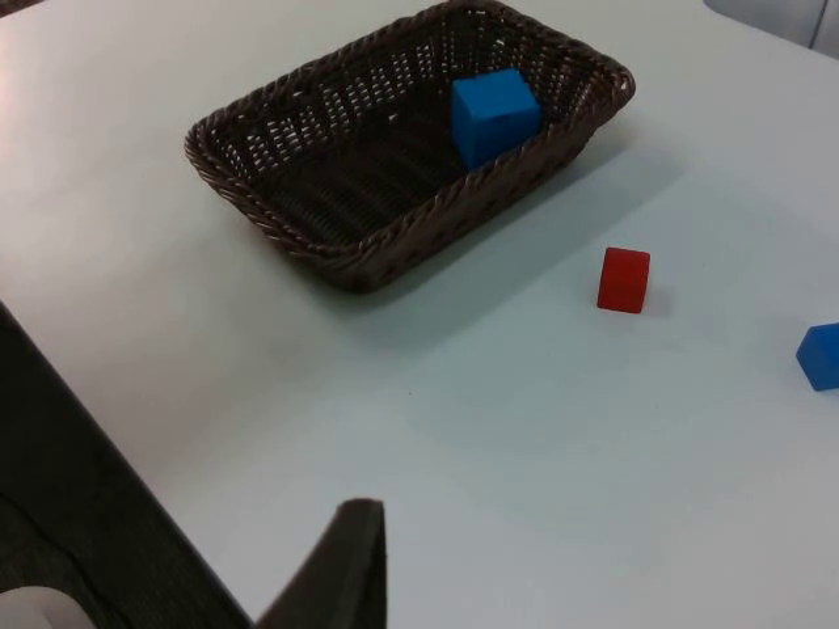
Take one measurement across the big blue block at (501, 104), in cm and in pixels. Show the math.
True span: about 6.4 cm
Edges: (452, 131), (529, 90)
Span in pixels = sqrt((529 - 452)^2 + (131 - 90)^2) = 87 px
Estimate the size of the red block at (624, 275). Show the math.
True span: about 3.8 cm
Edges: (619, 310), (628, 250)
Span in pixels = sqrt((628 - 619)^2 + (310 - 250)^2) = 61 px
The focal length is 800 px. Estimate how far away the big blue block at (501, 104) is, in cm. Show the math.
Distance from the camera = focal length * true span / span in pixels = 800 * 6.4 / 87 = 58.9 cm
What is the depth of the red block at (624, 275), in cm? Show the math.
Distance from the camera = focal length * true span / span in pixels = 800 * 3.8 / 61 = 49.8 cm
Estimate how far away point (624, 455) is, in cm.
44.9
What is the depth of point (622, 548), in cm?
41.2
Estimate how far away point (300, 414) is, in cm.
47.7
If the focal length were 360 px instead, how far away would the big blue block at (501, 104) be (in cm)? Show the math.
Distance from the camera = focal length * true span / span in pixels = 360 * 6.4 / 87 = 26.5 cm
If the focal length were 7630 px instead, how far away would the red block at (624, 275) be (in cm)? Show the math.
Distance from the camera = focal length * true span / span in pixels = 7630 * 3.8 / 61 = 475.3 cm
